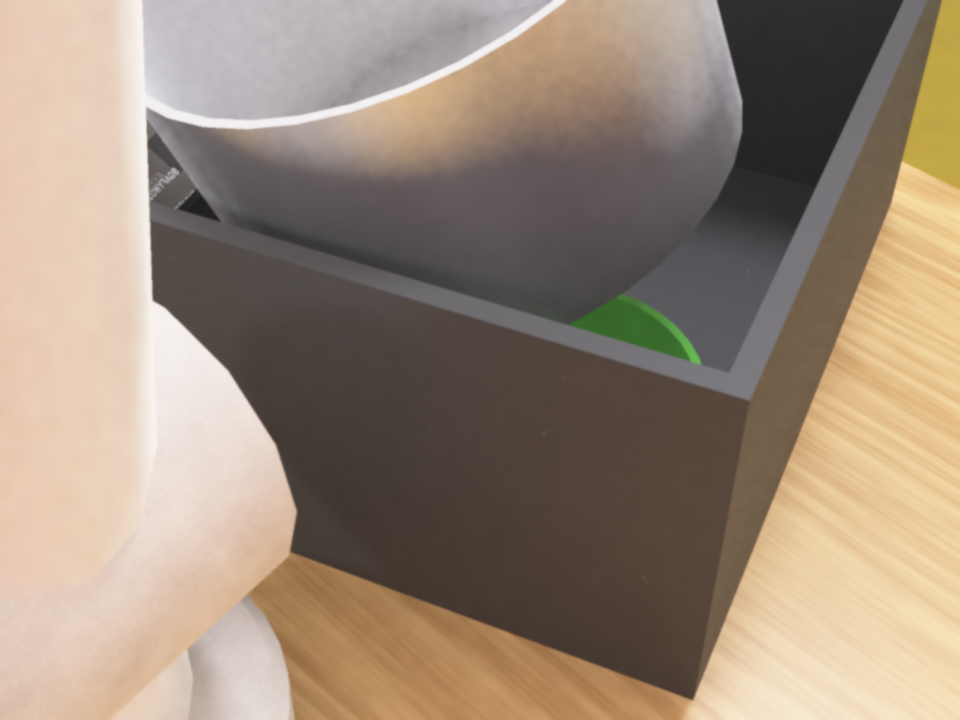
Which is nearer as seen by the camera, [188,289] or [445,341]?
[445,341]

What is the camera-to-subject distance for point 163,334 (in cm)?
31.5

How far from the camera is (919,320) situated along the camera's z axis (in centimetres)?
53.2

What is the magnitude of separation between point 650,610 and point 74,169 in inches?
9.06

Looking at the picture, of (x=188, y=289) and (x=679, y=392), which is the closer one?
(x=679, y=392)

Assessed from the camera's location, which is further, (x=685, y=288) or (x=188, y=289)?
(x=685, y=288)

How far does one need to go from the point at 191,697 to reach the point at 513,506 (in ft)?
0.319

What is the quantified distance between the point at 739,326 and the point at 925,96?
1.554 meters

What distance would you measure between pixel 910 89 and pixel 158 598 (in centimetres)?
33.1

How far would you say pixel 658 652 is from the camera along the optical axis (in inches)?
15.91

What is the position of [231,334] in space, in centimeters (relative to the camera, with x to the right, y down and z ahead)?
(-6.8, -0.7, 39.4)

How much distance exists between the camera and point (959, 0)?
7.035ft

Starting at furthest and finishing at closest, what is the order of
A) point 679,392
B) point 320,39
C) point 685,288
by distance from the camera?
point 685,288 → point 320,39 → point 679,392

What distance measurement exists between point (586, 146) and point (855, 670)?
0.172 m

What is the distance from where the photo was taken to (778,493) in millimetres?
470

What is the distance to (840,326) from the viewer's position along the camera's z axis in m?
0.522

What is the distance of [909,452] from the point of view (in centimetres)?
48.3

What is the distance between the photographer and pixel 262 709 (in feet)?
1.206

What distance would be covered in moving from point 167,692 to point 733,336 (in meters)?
0.257

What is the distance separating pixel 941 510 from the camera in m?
0.465

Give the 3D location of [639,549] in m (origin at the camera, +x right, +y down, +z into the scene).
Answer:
(0.042, 0.050, 0.379)

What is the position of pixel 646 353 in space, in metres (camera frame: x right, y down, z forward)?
(0.039, -0.002, 0.341)

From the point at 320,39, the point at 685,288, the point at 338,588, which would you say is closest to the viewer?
the point at 338,588
